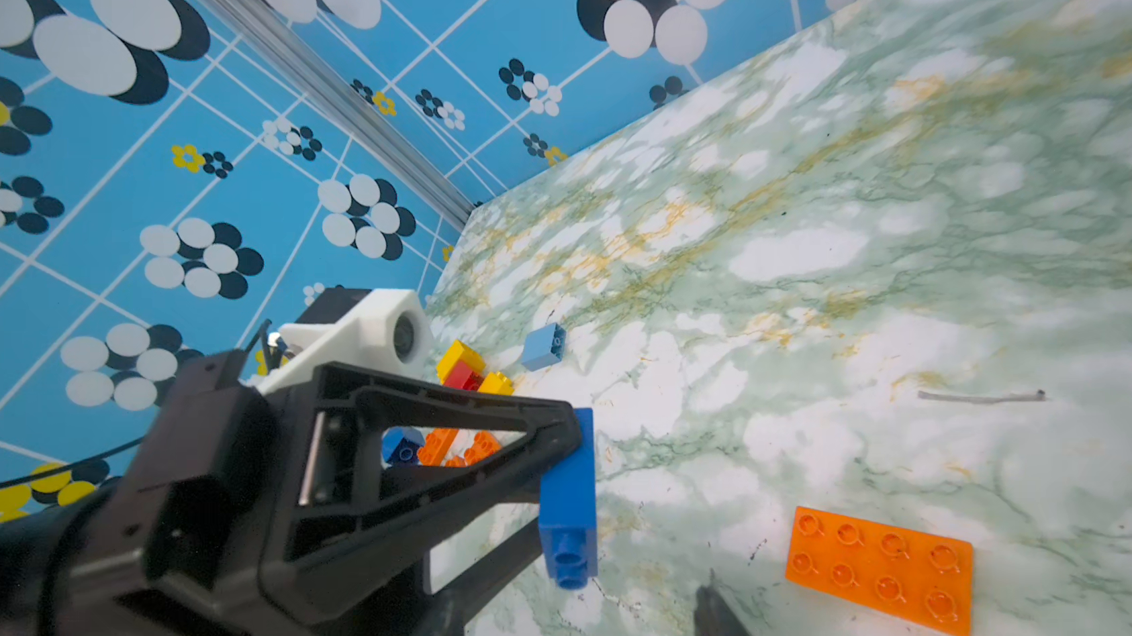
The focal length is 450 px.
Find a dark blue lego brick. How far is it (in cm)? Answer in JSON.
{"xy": [571, 503], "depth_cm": 13.0}
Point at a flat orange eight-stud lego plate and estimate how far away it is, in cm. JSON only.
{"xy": [880, 573], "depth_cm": 18.3}
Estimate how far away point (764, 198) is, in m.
0.34
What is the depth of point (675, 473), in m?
0.27
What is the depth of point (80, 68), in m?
0.50
